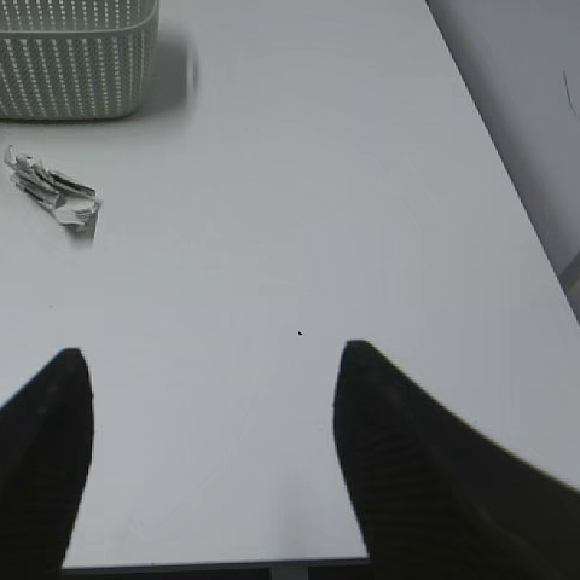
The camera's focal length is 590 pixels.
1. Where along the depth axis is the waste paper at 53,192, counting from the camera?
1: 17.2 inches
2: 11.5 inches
1: 17.2 inches
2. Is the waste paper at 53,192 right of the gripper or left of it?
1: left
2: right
1: left
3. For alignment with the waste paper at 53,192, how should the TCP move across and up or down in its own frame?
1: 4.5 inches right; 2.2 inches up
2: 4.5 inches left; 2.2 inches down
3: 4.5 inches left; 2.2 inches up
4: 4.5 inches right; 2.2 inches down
2: 4.5 inches left; 2.2 inches down
